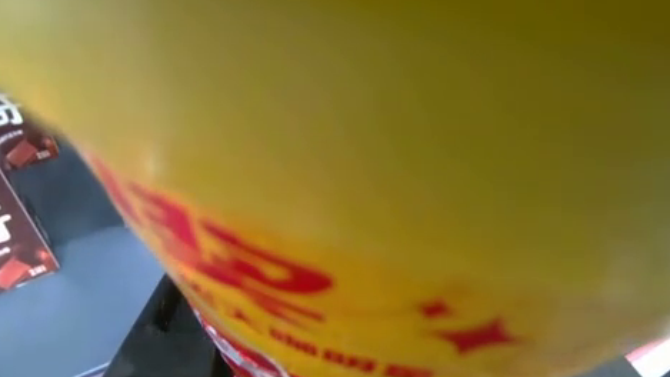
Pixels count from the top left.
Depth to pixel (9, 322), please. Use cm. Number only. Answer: 31.1
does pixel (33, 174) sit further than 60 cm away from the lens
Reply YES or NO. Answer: NO.
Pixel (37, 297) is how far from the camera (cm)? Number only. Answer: 32.6
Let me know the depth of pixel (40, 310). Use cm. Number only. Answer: 31.9
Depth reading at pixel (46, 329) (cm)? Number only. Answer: 31.0
